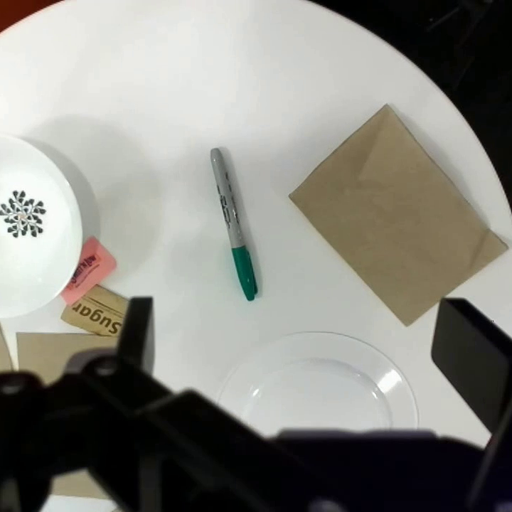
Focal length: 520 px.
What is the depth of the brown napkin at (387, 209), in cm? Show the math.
True size ≈ 16.1 cm
Opposite edges: (337, 149), (453, 288)
Size in the image = √((453 − 337)² + (288 − 149)²) = 181 px
Distance = focal length × true size / size in the image = 520 × 16.1 / 181 = 46.3 cm
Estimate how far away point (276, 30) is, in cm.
41.6
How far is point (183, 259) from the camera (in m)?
0.471
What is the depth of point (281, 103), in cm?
43.0
